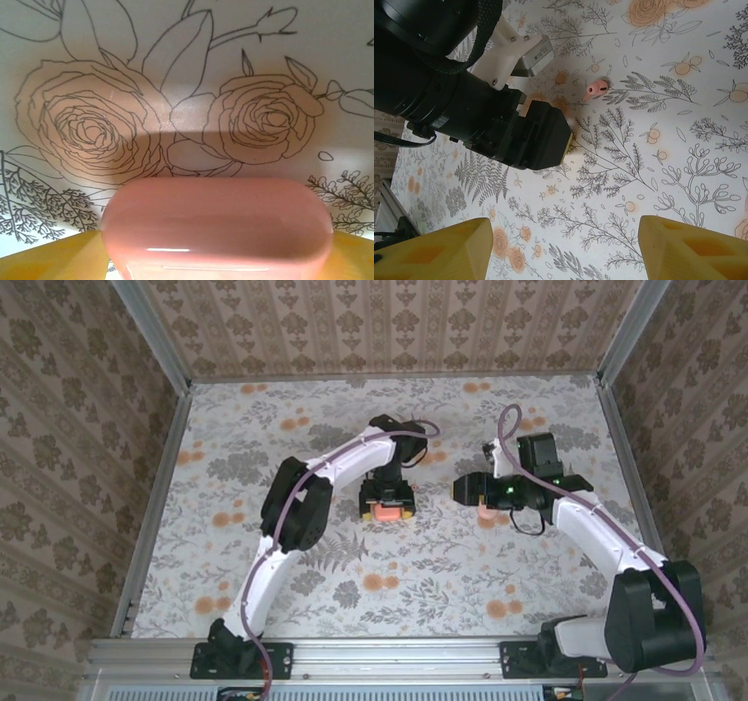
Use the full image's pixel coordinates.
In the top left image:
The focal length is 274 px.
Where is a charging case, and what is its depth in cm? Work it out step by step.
Location: (216, 237)
Edge pixels: (103, 239), (332, 241)
Apparent size = sqrt((332 - 103)**2 + (241 - 239)**2) = 229 px
Physical size ~ 5.5 cm
Depth = focal length * physical size / apparent size = 274 * 5.5 / 229 = 6.6 cm
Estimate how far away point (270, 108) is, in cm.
6.2
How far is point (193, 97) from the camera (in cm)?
6.2
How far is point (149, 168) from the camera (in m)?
0.076
